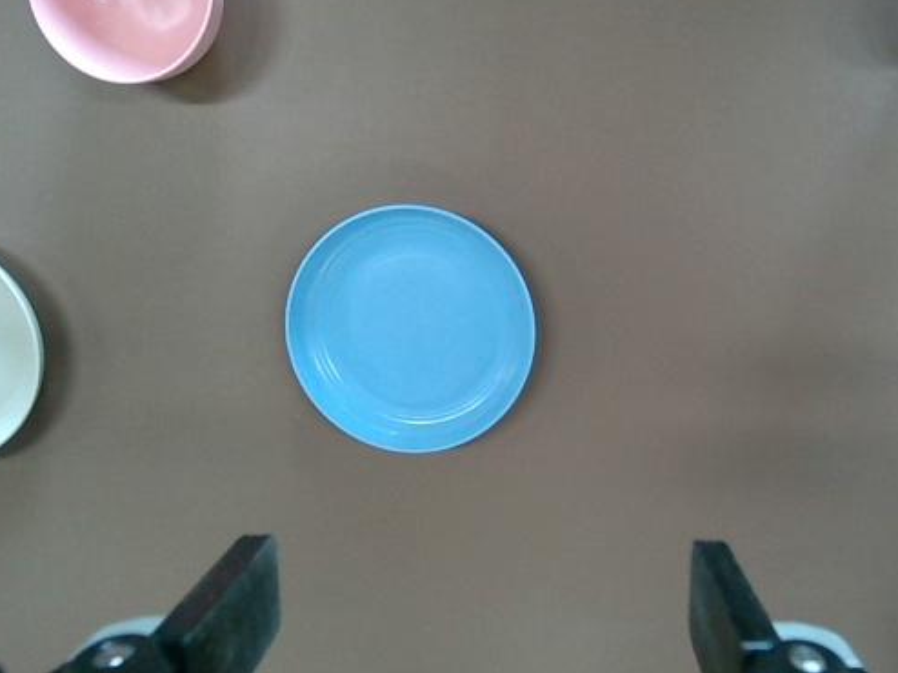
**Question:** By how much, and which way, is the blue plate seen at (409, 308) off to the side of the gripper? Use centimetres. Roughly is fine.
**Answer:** 9 centimetres left

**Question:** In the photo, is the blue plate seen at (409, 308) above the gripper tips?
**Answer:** yes

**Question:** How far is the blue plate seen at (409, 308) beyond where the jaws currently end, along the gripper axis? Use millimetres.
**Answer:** about 414 millimetres

